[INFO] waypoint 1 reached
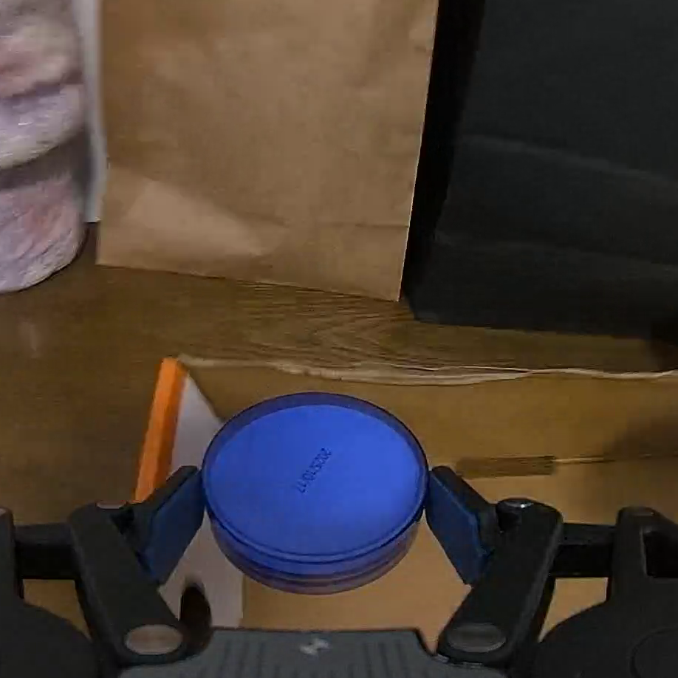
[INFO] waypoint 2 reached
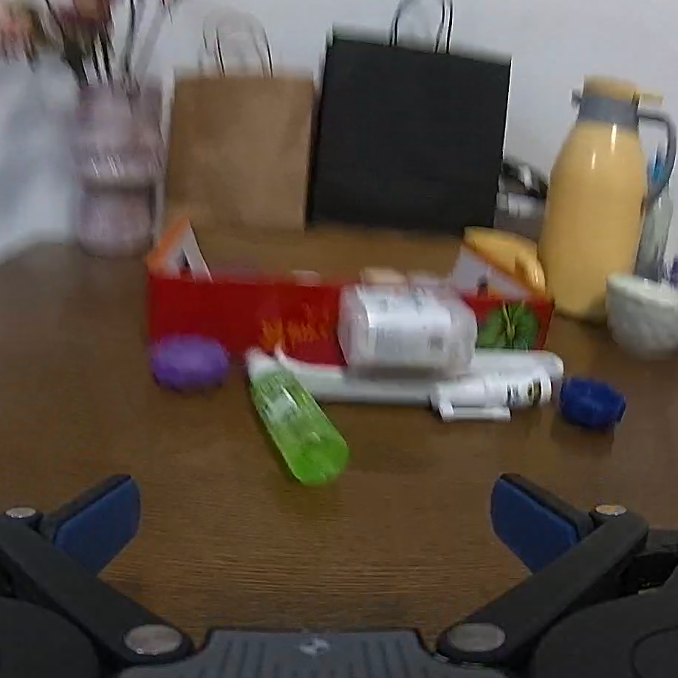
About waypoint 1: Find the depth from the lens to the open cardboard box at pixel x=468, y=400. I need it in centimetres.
Looks like 23.9 cm.
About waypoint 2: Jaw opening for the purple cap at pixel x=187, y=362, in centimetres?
Just about 5.5 cm.
